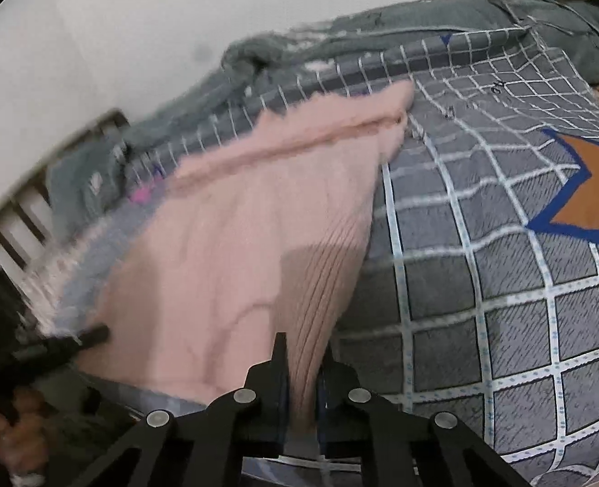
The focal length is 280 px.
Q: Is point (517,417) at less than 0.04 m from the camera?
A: Nope
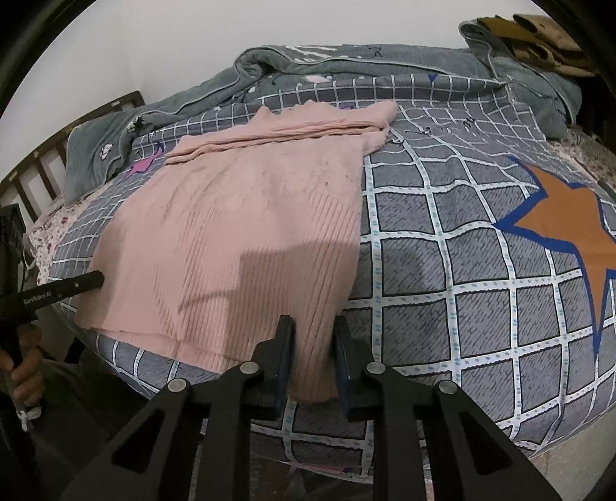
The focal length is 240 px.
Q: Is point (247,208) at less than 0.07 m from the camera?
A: Nope
